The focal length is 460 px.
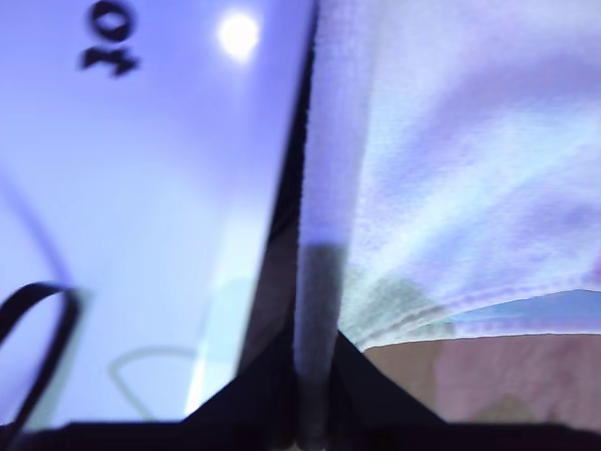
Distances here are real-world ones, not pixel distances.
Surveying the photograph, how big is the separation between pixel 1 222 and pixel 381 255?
0.143m

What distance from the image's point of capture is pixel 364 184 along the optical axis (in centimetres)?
17.1

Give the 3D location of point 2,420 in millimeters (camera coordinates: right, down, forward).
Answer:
(-120, 79, 184)

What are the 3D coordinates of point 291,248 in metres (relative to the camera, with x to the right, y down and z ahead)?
(-0.004, 0.009, 0.182)

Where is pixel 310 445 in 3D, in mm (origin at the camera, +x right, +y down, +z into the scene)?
(2, 52, 108)

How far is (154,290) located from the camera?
18.0 centimetres

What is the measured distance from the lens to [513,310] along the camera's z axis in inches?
7.29

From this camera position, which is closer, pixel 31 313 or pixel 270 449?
pixel 270 449

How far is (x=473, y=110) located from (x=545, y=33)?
0.120 feet

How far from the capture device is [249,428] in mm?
64

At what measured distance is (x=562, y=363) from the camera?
7.56 inches

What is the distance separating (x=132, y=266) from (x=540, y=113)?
0.539ft

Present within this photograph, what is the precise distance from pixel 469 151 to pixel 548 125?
0.102ft

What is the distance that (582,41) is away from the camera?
16.6cm

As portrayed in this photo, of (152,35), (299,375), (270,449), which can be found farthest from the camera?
(152,35)

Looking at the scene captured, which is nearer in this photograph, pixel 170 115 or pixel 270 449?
pixel 270 449

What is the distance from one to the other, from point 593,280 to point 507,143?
0.068 m

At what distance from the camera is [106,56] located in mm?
165

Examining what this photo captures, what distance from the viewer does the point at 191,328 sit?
0.184 meters

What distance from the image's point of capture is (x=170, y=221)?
0.578 feet

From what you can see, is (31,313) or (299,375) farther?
(31,313)

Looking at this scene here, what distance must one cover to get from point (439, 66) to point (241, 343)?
0.424ft

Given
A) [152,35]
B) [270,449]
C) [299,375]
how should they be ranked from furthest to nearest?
[152,35] > [299,375] > [270,449]
